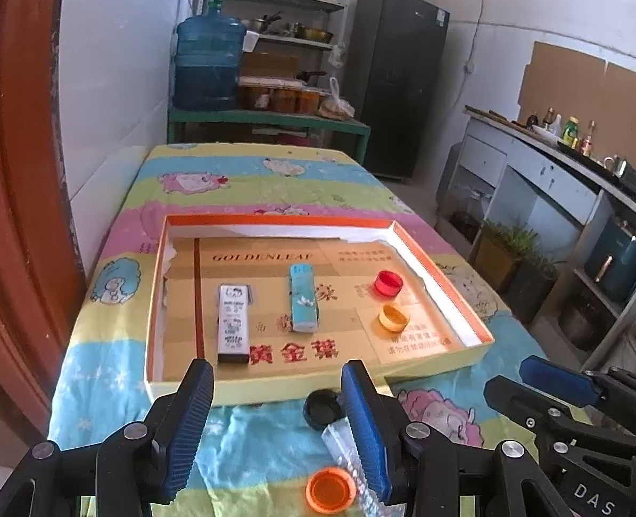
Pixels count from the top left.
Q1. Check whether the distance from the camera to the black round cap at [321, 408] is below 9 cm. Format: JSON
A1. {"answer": false}

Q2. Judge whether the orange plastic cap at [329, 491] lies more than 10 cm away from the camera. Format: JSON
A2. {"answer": true}

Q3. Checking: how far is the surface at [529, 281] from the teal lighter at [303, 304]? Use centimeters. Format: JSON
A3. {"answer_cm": 131.4}

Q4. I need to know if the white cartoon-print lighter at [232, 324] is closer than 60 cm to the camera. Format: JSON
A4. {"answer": true}

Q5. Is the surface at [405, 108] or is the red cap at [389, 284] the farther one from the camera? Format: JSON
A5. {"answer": "surface at [405, 108]"}

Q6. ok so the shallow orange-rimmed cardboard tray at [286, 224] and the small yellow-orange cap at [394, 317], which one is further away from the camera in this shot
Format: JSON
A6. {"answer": "shallow orange-rimmed cardboard tray"}

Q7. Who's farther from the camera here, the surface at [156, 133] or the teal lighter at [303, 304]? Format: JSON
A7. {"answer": "surface at [156, 133]"}

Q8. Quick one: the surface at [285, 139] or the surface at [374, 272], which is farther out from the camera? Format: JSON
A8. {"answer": "surface at [285, 139]"}

